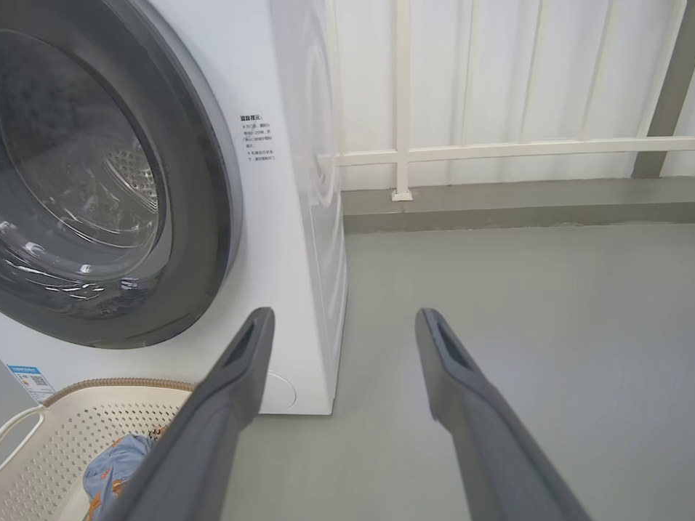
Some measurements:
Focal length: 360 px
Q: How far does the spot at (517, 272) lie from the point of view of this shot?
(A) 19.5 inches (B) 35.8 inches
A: B
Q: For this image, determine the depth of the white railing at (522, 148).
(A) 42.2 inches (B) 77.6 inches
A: A
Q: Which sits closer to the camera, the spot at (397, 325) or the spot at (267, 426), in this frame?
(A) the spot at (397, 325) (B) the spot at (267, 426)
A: B
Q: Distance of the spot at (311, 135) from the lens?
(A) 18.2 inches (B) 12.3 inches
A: A
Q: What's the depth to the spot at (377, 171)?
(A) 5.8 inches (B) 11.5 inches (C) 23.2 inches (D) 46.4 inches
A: D
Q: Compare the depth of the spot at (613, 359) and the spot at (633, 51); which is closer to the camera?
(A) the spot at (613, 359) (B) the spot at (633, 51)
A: A
